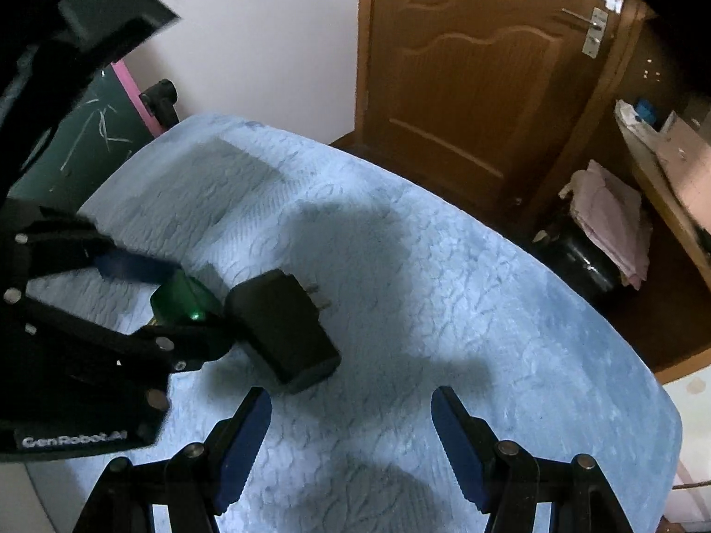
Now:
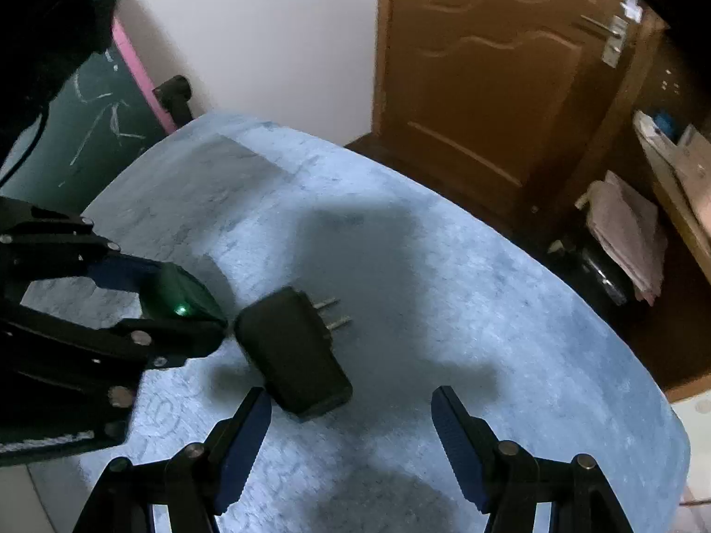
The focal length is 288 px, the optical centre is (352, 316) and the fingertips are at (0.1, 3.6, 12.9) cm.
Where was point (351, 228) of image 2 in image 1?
[330, 216]
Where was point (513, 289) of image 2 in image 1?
[487, 268]
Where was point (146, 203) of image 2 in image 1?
[138, 201]
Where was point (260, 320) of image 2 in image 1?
[245, 298]
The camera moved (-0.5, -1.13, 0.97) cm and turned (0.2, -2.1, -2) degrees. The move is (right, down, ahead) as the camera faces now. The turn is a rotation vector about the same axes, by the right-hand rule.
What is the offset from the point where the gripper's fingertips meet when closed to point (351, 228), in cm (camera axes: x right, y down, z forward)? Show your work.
Same point in image 1: (330, 216)
Lens distortion: too large to triangulate
Estimated depth ≈ 16.6 cm
Right of the camera ≈ -0.1 cm
Down from the camera ≈ -5.3 cm
Offset = (right, down, depth) - fingertips = (-0.1, -5.3, 16.6) - (0.1, 3.6, 12.9) = (-0.2, -8.9, 3.7) cm
Between the fingers? no
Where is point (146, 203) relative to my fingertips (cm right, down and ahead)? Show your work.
Same point in image 1: (138, 201)
Lens distortion: too large to triangulate
Estimated depth ≈ 18.4 cm
Right of the camera ≈ -17.5 cm
Down from the camera ≈ -9.6 cm
Offset = (right, down, depth) - fingertips = (-17.5, -9.6, 18.4) - (0.1, 3.6, 12.9) = (-17.6, -13.2, 5.5) cm
Between the fingers? no
